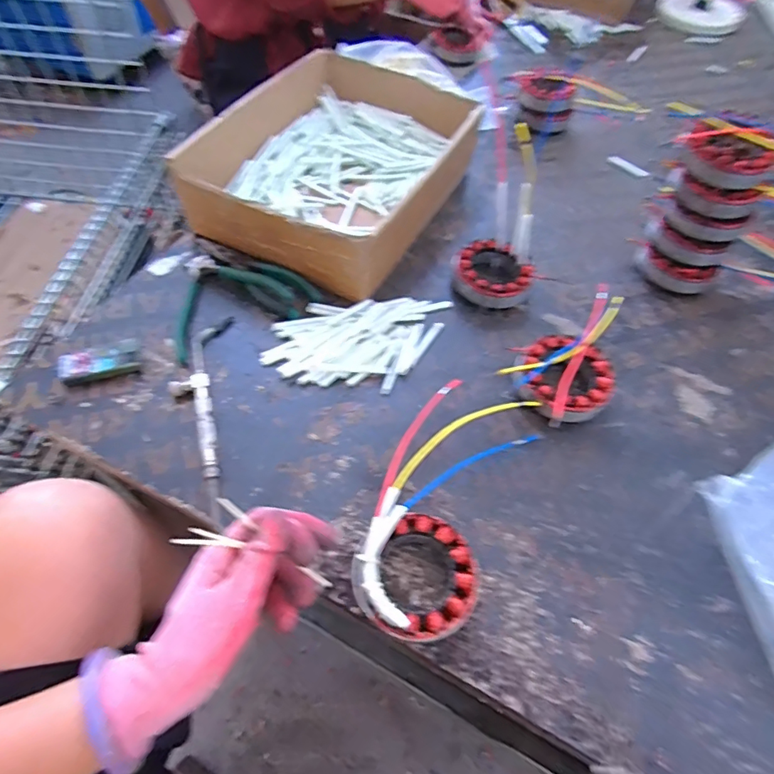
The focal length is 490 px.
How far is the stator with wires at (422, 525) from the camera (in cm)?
40.2
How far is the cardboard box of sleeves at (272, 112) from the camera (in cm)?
60.5
